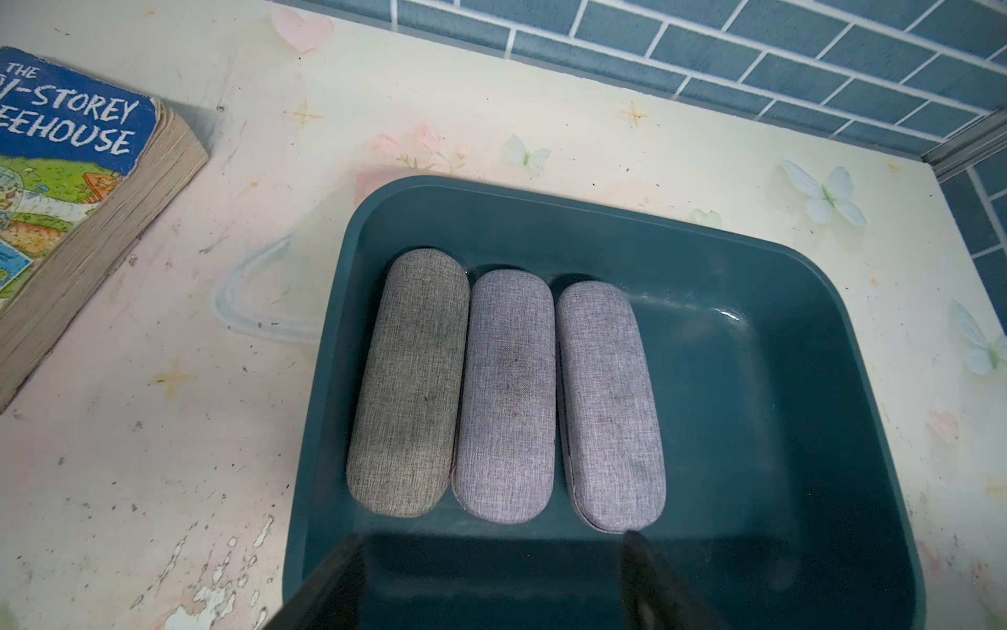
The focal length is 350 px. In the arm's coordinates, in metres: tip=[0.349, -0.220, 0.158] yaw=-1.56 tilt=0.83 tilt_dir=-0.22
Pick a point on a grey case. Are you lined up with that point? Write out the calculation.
Grey case: pixel (407, 405)
Going straight down, the gripper lands at: (444, 496)
Error right in the image ≈ -0.024 m
Error up in the image ≈ 0.047 m
Image right, in the arm's axes = (cos(yaw), sin(yaw)) = (cos(-1.56), sin(-1.56)) = (0.011, -1.000)
Image up, in the arm's axes = (-sin(yaw), cos(yaw)) = (1.000, 0.011)
Move = error right · image right + error up · image up = -0.024 · (0.011, -1.000) + 0.047 · (1.000, 0.011) = (0.047, 0.025) m
Target = tip + move = (0.349, -0.220) + (0.047, 0.025) = (0.396, -0.195) m
Distance to move = √(0.047² + 0.025²) = 0.053 m
Lined up (within 0.02 m)? 0.053 ≥ 0.02, so no
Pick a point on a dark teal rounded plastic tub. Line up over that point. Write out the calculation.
Dark teal rounded plastic tub: pixel (781, 528)
Going straight down, the gripper lands at: (444, 496)
Error right in the image ≈ 0.252 m
Error up in the image ≈ -0.027 m
Image right, in the arm's axes = (cos(yaw), sin(yaw)) = (cos(-1.56), sin(-1.56)) = (0.011, -1.000)
Image up, in the arm's axes = (-sin(yaw), cos(yaw)) = (1.000, 0.011)
Move = error right · image right + error up · image up = 0.252 · (0.011, -1.000) + (-0.027) · (1.000, 0.011) = (-0.024, -0.252) m
Target = tip + move = (0.349, -0.220) + (-0.024, -0.252) = (0.325, -0.472) m
Distance to move = √((-0.024)² + (-0.252)²) = 0.253 m
Lined up to begin with (within 0.02 m)? 0.253 ≥ 0.02, so no
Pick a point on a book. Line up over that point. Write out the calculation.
Book: pixel (99, 154)
Going straight down, the gripper lands at: (444, 496)
Error right in the image ≈ -0.219 m
Error up in the image ≈ 0.187 m
Image right, in the arm's axes = (cos(yaw), sin(yaw)) = (cos(-1.56), sin(-1.56)) = (0.011, -1.000)
Image up, in the arm's axes = (-sin(yaw), cos(yaw)) = (1.000, 0.011)
Move = error right · image right + error up · image up = -0.219 · (0.011, -1.000) + 0.187 · (1.000, 0.011) = (0.185, 0.221) m
Target = tip + move = (0.349, -0.220) + (0.185, 0.221) = (0.534, 0.001) m
Distance to move = √(0.185² + 0.221²) = 0.288 m
Lined up to begin with (within 0.02 m)? 0.288 ≥ 0.02, so no
